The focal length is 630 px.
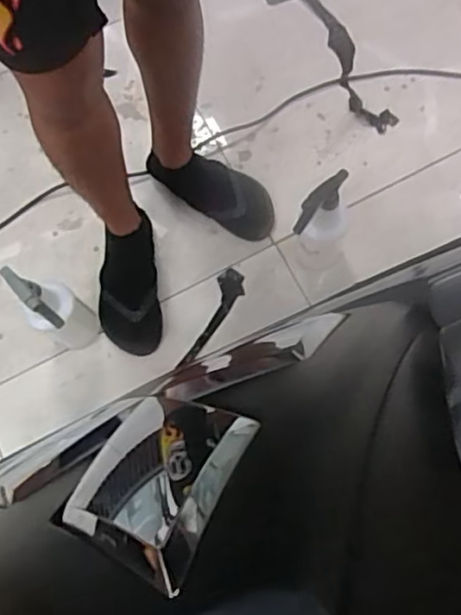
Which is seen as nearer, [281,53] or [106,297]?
[106,297]

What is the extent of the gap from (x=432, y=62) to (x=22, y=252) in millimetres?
895

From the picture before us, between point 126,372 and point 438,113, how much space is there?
0.780 m

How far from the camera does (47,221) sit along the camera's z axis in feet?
3.990

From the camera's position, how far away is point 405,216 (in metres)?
1.198

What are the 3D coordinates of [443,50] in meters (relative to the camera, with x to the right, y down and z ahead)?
(0.436, -0.528, 1.253)

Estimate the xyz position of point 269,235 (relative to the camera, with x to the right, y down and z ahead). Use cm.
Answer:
(7.3, -13.5, 116.5)

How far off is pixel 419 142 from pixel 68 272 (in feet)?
2.338

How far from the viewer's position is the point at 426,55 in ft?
4.112

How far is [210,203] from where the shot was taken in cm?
117.5

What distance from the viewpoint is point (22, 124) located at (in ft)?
4.143

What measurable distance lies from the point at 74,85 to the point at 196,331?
53.7 centimetres

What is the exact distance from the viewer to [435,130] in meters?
1.207

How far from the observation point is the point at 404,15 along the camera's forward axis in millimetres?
1286

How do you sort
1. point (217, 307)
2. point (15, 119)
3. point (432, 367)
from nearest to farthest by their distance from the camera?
point (432, 367) → point (217, 307) → point (15, 119)

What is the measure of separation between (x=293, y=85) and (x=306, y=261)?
0.383 m

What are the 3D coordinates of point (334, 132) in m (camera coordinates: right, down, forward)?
(0.205, -0.345, 1.218)

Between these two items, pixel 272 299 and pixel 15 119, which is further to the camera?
pixel 15 119

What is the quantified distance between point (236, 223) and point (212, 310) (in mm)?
169

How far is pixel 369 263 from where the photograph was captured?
3.842ft

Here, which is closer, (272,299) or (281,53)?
(272,299)

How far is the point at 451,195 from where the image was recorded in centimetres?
120.4

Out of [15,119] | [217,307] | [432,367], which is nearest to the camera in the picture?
[432,367]
